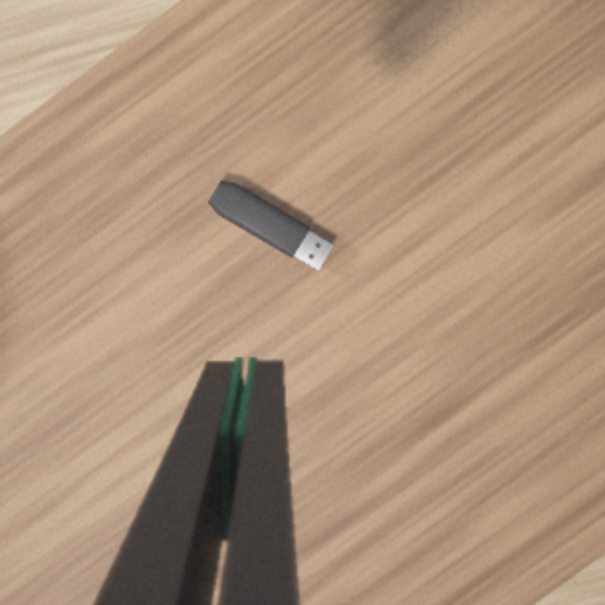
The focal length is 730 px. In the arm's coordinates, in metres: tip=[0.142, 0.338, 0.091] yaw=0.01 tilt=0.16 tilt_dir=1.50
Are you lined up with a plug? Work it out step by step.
Plug: pixel (268, 223)
Where the gripper would land: (274, 274)
Error right in the picture ≈ -0.002 m
Error up in the picture ≈ 0.021 m
Picture right, in the arm's axes = (cos(yaw), sin(yaw)) = (cos(0.01), sin(0.01)) = (1.000, 0.010)
Picture up, in the arm's axes = (-sin(yaw), cos(yaw)) = (-0.010, 1.000)
Move = error right × picture right + error up × picture up = -0.002 × (1.000, 0.010) + 0.021 × (-0.010, 1.000) = (-0.002, 0.021) m
New position = tip + move = (0.142, 0.338) + (-0.002, 0.021) = (0.140, 0.359) m
Length of the move = √((-0.002)² + 0.021²) = 0.021 m
Lined up (within 0.02 m)? 0.021 ≥ 0.02, so no
